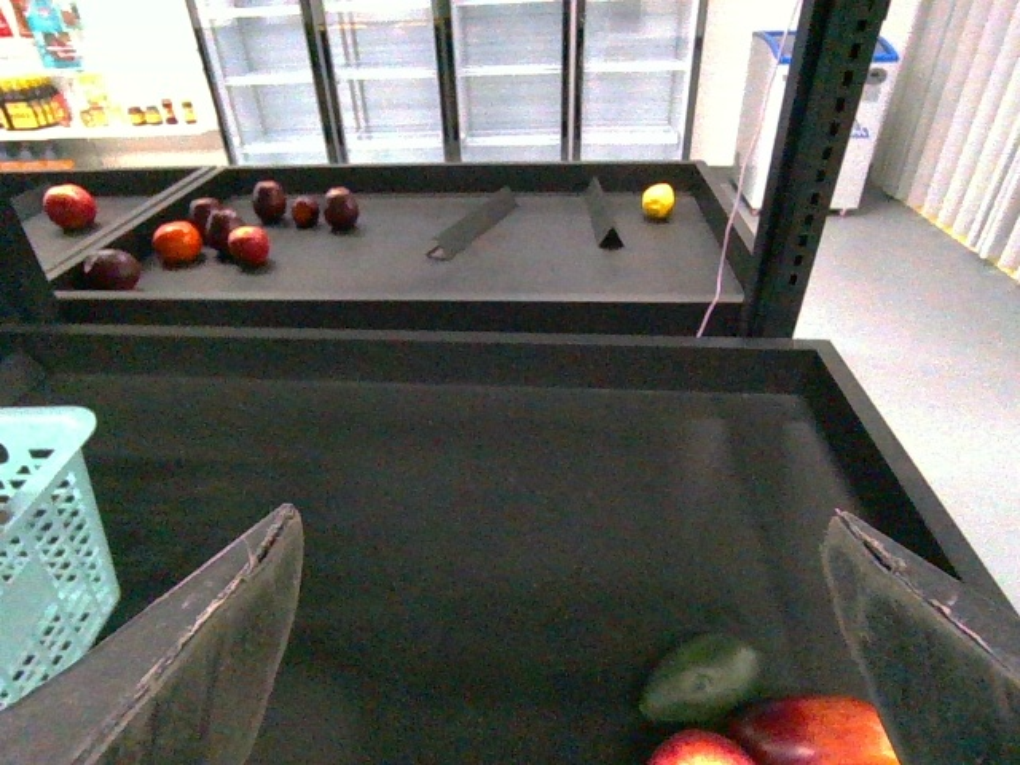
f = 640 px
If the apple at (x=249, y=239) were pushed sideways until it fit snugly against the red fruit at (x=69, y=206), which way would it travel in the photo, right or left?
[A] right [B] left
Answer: [B]
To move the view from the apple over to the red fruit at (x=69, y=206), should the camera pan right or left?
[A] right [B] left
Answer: [B]
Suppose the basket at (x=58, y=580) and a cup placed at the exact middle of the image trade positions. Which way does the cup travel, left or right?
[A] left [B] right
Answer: [A]
